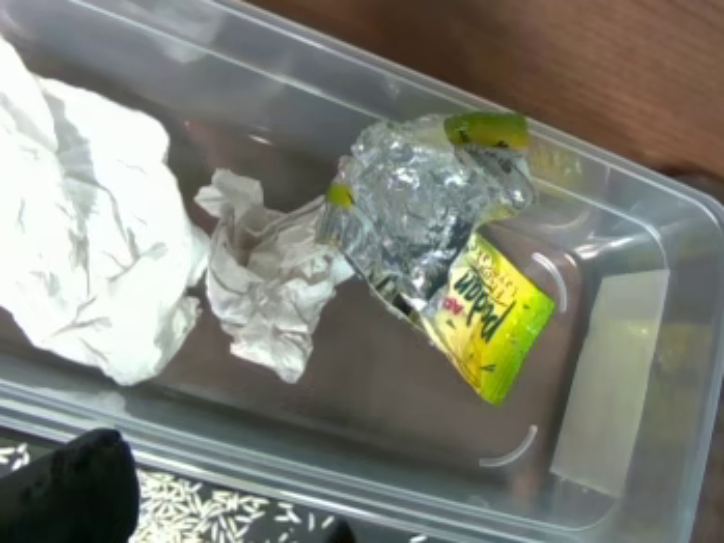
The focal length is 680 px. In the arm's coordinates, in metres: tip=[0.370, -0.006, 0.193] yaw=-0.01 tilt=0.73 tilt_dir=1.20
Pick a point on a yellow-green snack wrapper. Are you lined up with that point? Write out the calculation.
Yellow-green snack wrapper: at (484, 318)
Going straight down, the gripper lands at: (303, 402)
Gap right in the picture ≈ 0.074 m
Gap up in the picture ≈ 0.037 m
Picture right, in the arm's axes = (cos(yaw), sin(yaw)) = (cos(-0.01), sin(-0.01)) = (1.000, -0.010)
Picture up, in the arm's axes = (-sin(yaw), cos(yaw)) = (0.010, 1.000)
Move = gap right × picture right + gap up × picture up = 0.074 × (1.000, -0.010) + 0.037 × (0.010, 1.000) = (0.074, 0.036) m
Target = tip + move = (0.370, -0.006) + (0.074, 0.036) = (0.444, 0.030) m
Distance to move = √(0.074² + 0.036²) = 0.082 m
Lined up (within 0.02 m)? 0.082 ≥ 0.02, so no
